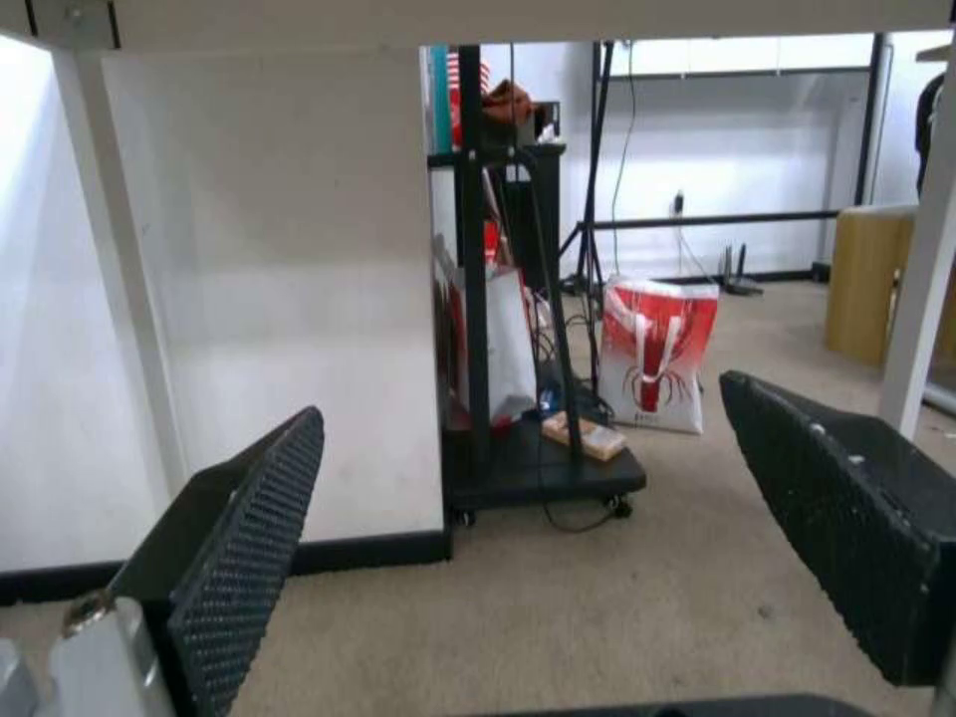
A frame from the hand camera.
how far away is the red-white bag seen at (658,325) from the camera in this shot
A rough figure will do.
1.29 m.
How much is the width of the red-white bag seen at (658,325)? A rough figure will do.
0.26 m.
